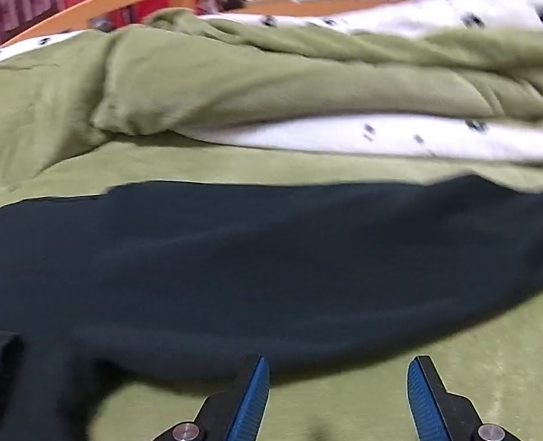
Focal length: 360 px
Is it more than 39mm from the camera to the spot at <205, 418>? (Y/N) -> Y
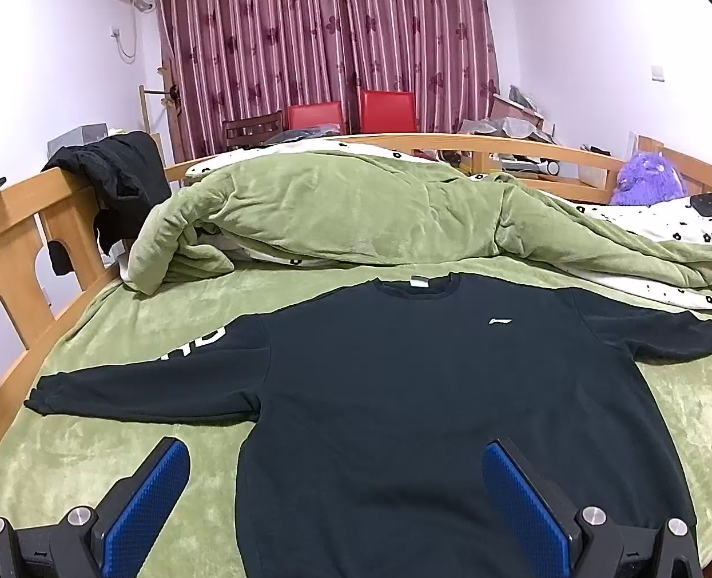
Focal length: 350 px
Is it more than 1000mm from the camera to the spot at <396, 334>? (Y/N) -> N
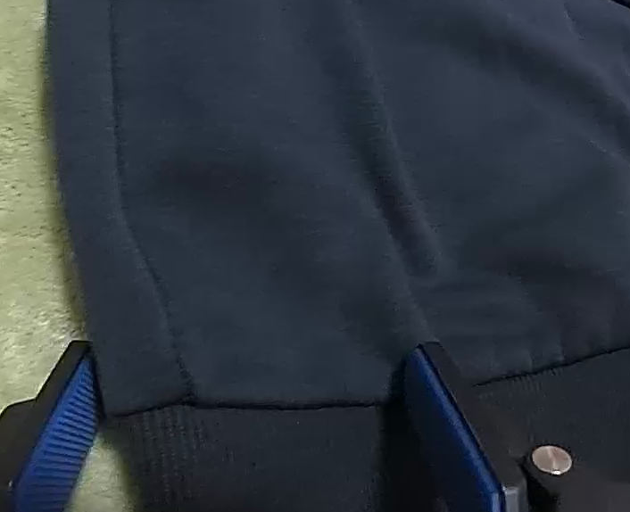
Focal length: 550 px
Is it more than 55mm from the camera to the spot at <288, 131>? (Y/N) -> Y
